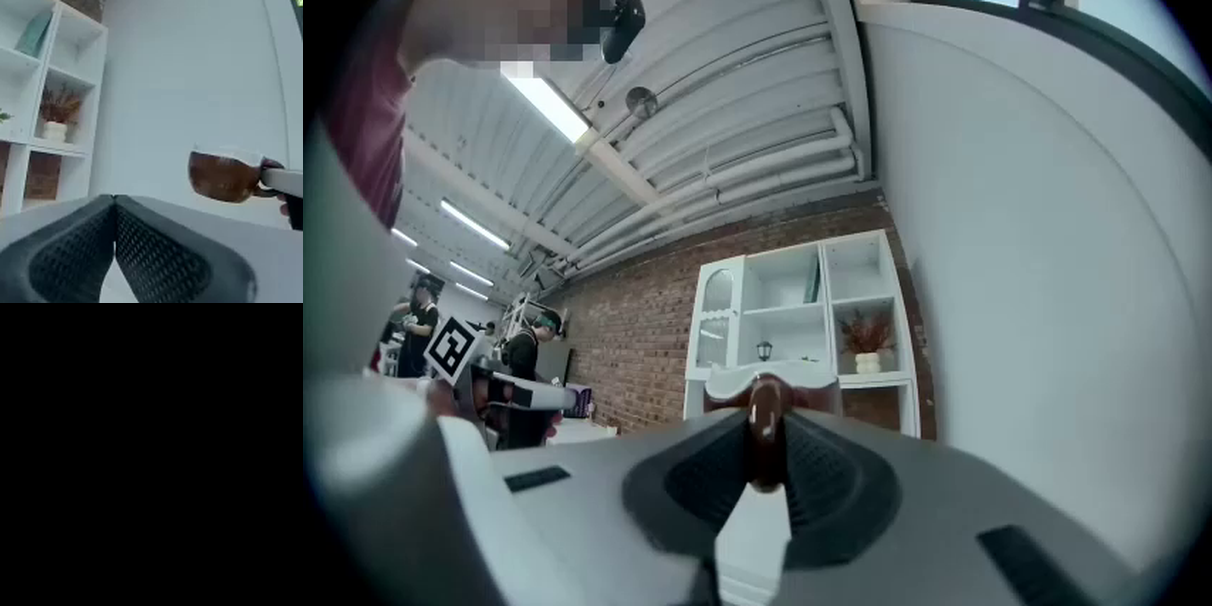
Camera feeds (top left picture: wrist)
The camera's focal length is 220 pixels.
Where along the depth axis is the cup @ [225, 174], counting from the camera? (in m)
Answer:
0.30 m.
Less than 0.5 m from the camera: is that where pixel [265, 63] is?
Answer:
No.
